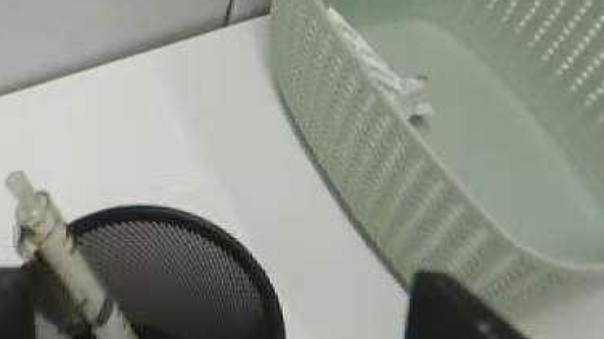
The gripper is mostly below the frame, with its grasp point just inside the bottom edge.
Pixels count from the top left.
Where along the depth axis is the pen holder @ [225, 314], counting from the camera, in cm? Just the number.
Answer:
26.4
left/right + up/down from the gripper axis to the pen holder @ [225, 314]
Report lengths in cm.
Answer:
0.5 to the right, then 8.3 down
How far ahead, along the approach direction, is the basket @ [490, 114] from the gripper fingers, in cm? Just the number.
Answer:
29.9
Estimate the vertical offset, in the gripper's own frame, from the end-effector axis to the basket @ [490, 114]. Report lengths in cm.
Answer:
7.9 down
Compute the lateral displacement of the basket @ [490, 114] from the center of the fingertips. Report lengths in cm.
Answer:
15.2 to the right
